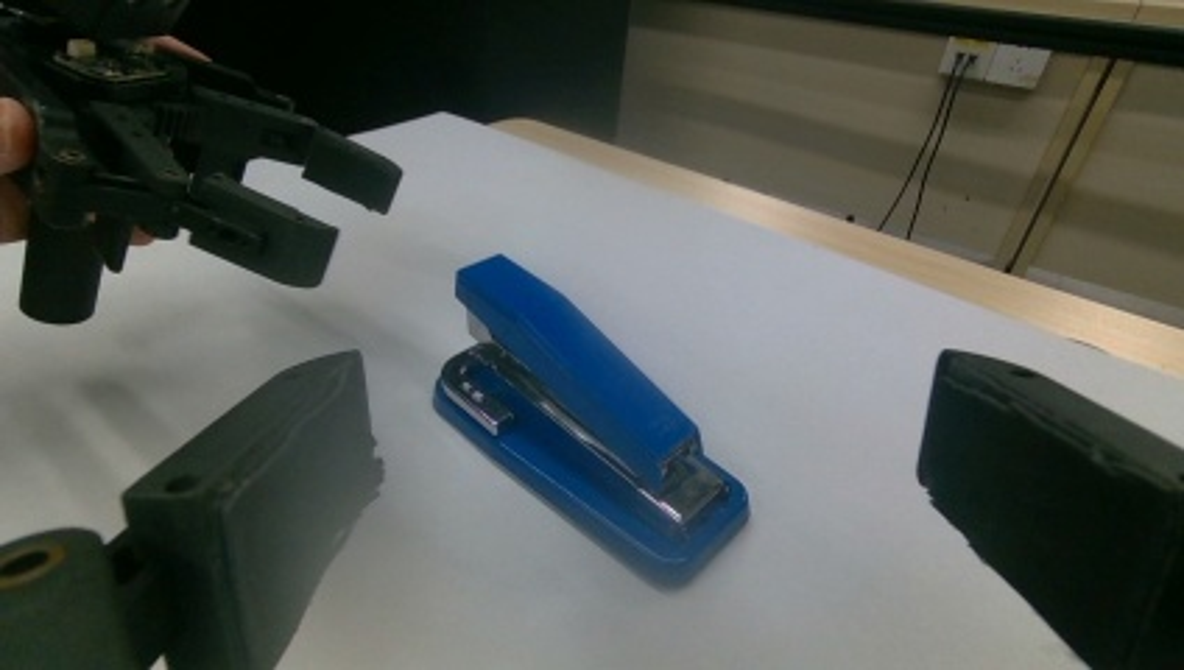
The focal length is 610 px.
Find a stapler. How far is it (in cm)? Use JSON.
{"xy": [545, 395], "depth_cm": 22.9}
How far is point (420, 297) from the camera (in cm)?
32.7
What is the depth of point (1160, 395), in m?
0.277
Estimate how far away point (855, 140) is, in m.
1.353
